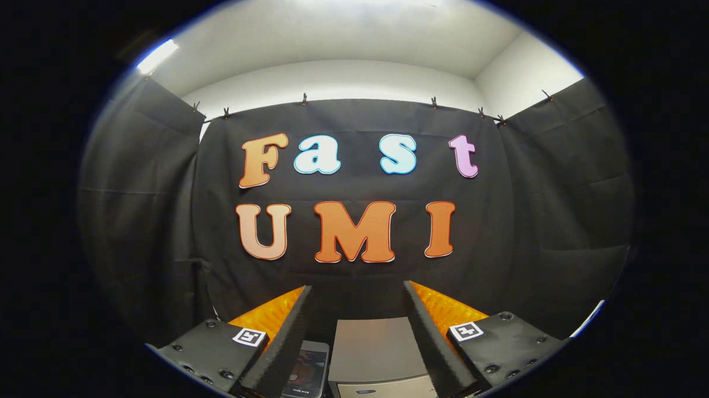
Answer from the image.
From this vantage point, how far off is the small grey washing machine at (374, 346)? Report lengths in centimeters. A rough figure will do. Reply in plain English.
Measured from the camera, the small grey washing machine at (374, 346) is 39cm away.
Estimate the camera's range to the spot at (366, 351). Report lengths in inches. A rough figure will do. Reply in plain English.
From where the picture was taken, the spot at (366, 351) is about 14in away.
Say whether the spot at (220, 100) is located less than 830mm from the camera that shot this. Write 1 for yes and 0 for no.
0
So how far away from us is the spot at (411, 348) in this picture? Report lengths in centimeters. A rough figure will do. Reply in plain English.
The spot at (411, 348) is at a depth of 37cm.
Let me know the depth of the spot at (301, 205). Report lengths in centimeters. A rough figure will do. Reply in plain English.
The camera is separated from the spot at (301, 205) by 91cm.
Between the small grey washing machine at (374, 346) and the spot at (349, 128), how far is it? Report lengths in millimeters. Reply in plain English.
The direct distance between the spot at (349, 128) and the small grey washing machine at (374, 346) works out to 1165mm.
